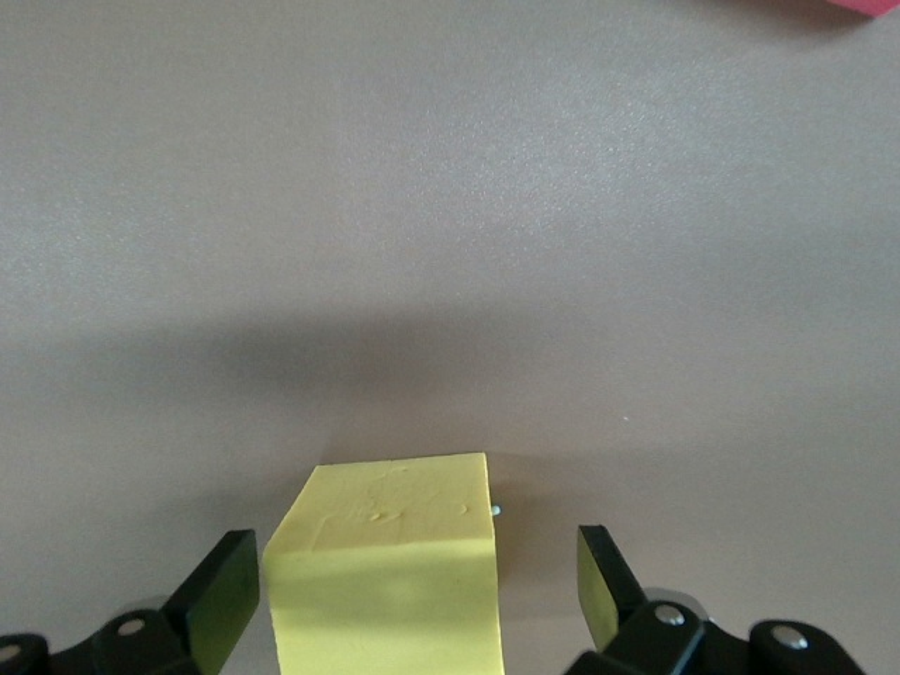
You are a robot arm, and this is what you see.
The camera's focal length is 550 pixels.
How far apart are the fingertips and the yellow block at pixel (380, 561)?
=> 1.1 inches.
